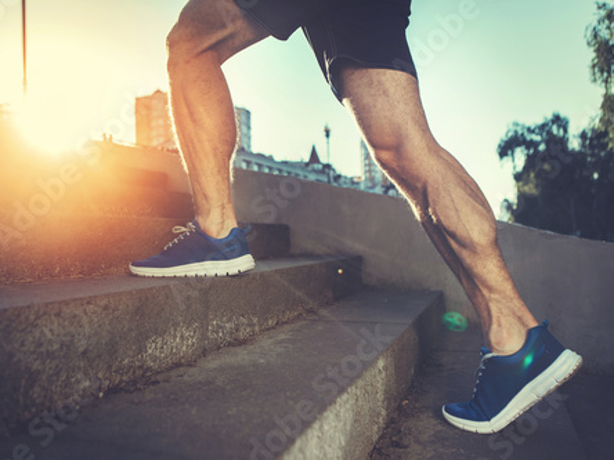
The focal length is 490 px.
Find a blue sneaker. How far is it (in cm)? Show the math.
Pixel: (513, 383)
Edge pixels: (452, 424), (563, 347)
Apparent size = sqrt((563 - 452)^2 + (424 - 347)^2) = 135 px
Physical size ≈ 27.0 cm
Distance from the camera = focal length * physical size / apparent size = 490 * 27.0 / 135 = 98.0 cm
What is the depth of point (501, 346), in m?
1.010
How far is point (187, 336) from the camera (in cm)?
99.0
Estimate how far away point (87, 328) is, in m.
0.801
